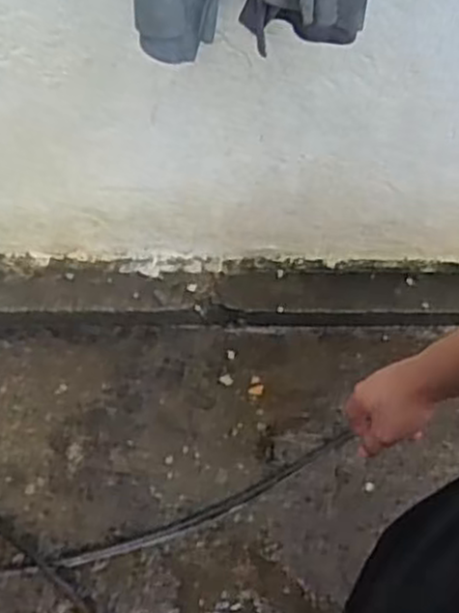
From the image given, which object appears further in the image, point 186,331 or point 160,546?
point 186,331

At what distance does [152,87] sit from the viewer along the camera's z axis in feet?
3.707

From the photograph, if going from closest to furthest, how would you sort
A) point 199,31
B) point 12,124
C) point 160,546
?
point 199,31 → point 12,124 → point 160,546

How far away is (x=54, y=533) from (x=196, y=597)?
0.260 metres

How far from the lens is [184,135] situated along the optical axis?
1.230 metres

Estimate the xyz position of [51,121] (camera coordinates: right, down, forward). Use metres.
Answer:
(-0.279, -0.290, 1.192)

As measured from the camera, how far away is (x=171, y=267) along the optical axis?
1.522m

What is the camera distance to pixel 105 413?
147.2 centimetres

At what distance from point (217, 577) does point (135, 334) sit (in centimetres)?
47.0

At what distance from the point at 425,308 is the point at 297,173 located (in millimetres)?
398

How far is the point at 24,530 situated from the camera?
136.7 cm

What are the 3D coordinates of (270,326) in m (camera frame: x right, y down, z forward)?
(0.081, 0.037, 1.525)

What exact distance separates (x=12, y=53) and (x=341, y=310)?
0.780 m

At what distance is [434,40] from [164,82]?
1.314 feet

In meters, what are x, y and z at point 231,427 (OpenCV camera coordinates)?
(0.005, 0.224, 1.473)

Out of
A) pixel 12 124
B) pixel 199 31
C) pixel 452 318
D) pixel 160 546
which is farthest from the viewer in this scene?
pixel 452 318

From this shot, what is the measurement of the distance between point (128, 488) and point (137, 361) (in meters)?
0.240

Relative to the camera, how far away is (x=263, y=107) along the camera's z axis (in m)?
1.173

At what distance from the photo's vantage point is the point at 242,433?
1.467m

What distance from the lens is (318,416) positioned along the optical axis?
147.0 cm

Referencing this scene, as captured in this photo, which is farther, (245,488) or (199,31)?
(245,488)

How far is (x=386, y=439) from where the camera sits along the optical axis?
731 mm
